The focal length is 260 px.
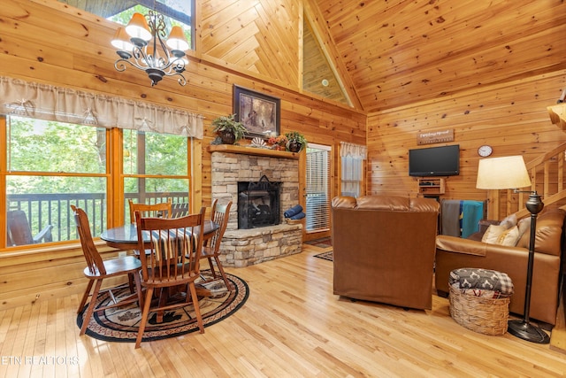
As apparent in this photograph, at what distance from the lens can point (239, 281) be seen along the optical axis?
10.5ft

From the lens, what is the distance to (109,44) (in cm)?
313

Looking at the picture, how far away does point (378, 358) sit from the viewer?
1.78 m

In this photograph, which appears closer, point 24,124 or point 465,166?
point 24,124

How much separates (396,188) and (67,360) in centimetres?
622

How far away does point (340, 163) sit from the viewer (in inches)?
239

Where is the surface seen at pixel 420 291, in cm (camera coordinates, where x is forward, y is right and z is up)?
(233, 122, -91)

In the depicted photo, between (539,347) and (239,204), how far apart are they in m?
3.56

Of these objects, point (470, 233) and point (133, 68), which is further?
point (470, 233)

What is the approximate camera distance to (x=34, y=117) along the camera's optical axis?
2.66 metres

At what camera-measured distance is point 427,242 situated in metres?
2.24

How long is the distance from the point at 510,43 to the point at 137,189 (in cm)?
622

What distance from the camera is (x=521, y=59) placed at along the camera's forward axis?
4.47 m

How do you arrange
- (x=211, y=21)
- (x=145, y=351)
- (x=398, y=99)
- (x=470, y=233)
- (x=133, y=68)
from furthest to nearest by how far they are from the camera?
(x=398, y=99) > (x=470, y=233) > (x=211, y=21) > (x=133, y=68) > (x=145, y=351)

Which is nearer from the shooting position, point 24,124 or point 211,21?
point 24,124

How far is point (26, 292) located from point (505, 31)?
7.30m

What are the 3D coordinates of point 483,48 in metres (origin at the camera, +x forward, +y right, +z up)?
(4.57, 3.48, 2.44)

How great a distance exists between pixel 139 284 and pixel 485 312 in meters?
2.80

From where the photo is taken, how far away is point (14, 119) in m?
2.66

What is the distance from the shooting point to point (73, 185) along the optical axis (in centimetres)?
298

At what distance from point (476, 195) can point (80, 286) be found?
21.1ft

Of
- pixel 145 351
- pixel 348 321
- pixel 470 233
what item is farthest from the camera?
pixel 470 233

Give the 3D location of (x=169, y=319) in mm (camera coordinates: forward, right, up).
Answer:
(2309, -998, -1141)
